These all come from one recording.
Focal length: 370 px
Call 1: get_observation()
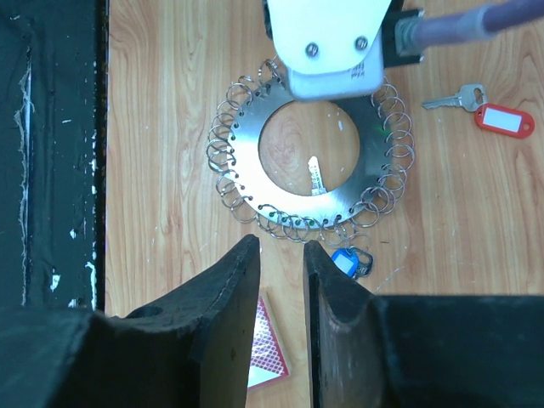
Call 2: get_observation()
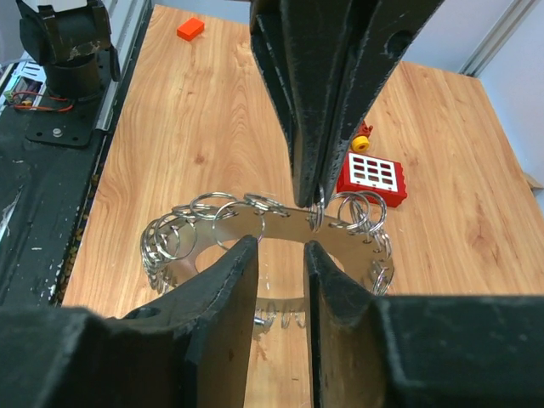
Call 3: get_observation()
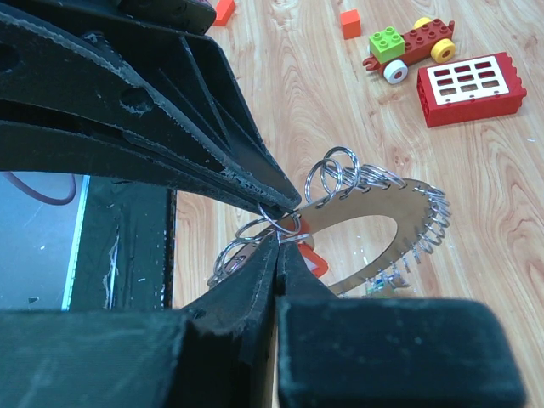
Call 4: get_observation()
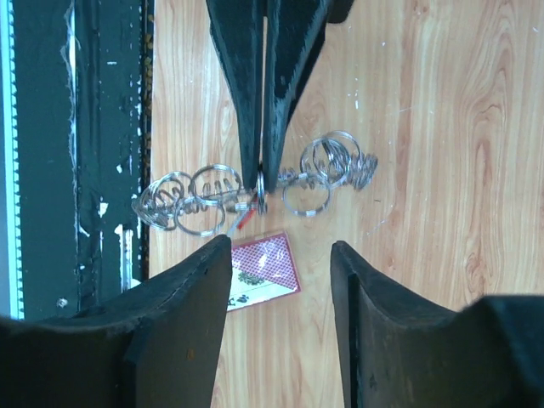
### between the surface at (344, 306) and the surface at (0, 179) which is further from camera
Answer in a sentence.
In this photo, of the surface at (344, 306) and the surface at (0, 179), the more distant one is the surface at (0, 179).

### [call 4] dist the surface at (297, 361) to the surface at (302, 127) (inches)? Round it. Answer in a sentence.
The surface at (302, 127) lies at a distance from the surface at (297, 361) of about 10 in.

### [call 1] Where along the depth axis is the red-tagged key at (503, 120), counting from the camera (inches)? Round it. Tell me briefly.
The depth of the red-tagged key at (503, 120) is 11 in.

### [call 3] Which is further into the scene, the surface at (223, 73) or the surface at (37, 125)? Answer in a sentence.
Of the surface at (223, 73) and the surface at (37, 125), the one farther from the camera is the surface at (223, 73).

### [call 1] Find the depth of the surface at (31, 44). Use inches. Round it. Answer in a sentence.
Measured from the camera, the surface at (31, 44) is 14 in away.

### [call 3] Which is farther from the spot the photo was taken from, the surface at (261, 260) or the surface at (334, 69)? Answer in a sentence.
Between the surface at (261, 260) and the surface at (334, 69), the one lying at greater depth is the surface at (334, 69).

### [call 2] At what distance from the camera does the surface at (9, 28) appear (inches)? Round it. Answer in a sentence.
From where the picture was taken, the surface at (9, 28) is about 22 in away.

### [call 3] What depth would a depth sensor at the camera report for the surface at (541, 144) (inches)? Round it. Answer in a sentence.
By my estimate, the surface at (541, 144) is 14 in from the camera.

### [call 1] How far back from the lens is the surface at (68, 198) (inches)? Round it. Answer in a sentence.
Measured from the camera, the surface at (68, 198) is 13 in away.

